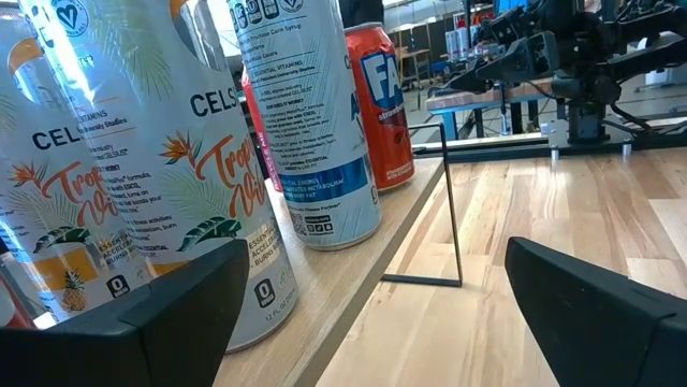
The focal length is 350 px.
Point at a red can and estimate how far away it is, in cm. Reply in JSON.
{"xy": [370, 46], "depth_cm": 24.0}
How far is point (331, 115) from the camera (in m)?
0.183
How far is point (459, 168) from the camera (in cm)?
69.8
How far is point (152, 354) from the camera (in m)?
0.063
